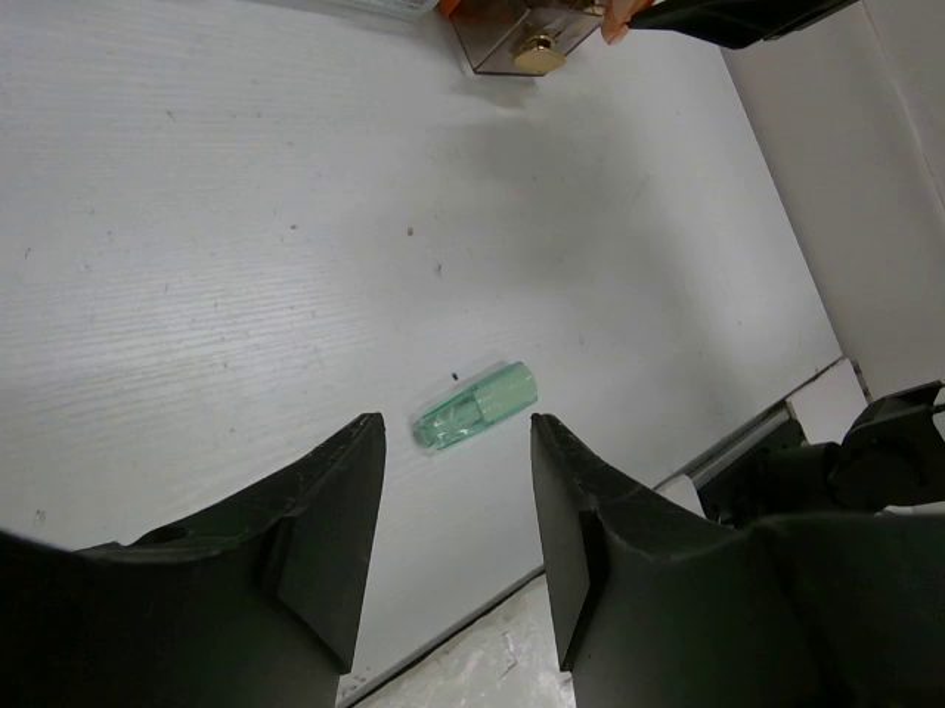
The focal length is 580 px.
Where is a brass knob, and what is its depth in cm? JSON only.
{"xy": [536, 58], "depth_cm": 40.1}
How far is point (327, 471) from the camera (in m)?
0.102
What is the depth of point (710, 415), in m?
0.481
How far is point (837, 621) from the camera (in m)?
0.030
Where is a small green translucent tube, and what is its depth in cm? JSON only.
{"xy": [507, 391], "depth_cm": 33.2}
